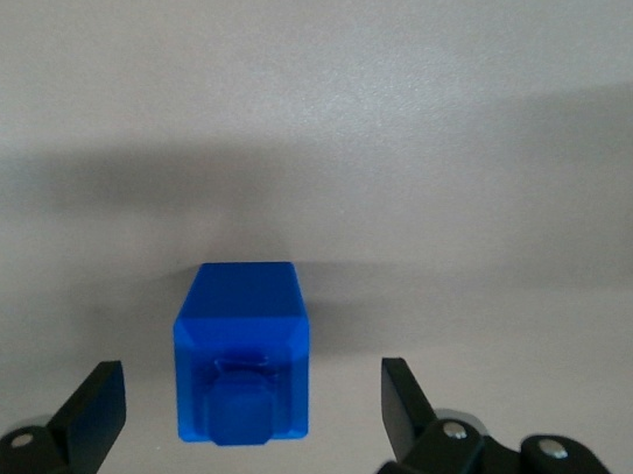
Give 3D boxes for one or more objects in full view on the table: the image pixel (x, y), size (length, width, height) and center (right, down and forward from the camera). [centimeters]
- blue plastic block: [241, 330]; [4.4, 4.4, 8.6]; [-2.8, 4.1, 18.0] cm

